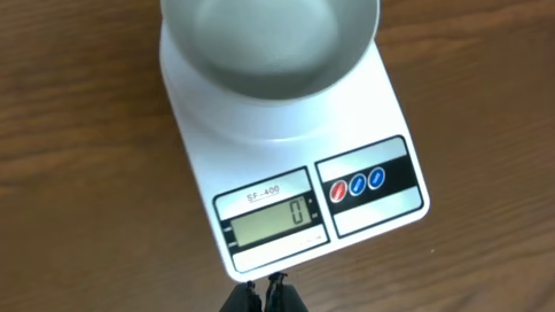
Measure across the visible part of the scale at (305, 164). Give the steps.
Physical size ~ 15.0 cm
Edge pixels: (189, 158), (392, 92)
Size in the image = sqrt((392 - 189)**2 + (158 - 92)**2) = 213 px
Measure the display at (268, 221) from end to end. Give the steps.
Physical size ~ 5.2 cm
Edge pixels: (234, 234), (306, 208)
Size in the image = sqrt((306 - 234)**2 + (234 - 208)**2) = 77 px
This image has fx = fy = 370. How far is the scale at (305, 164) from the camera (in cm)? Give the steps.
Depth = focal length * physical size / size in the image = 370 * 15.0 / 213 = 26.1 cm
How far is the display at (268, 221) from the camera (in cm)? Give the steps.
Depth = focal length * physical size / size in the image = 370 * 5.2 / 77 = 25.0 cm
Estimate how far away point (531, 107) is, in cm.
29.8
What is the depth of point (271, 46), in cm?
24.6
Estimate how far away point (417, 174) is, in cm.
26.4
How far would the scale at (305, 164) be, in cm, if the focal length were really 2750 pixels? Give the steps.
Depth = focal length * physical size / size in the image = 2750 * 15.0 / 213 = 193.7 cm
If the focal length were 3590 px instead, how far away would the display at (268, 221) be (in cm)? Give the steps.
Depth = focal length * physical size / size in the image = 3590 * 5.2 / 77 = 242.4 cm
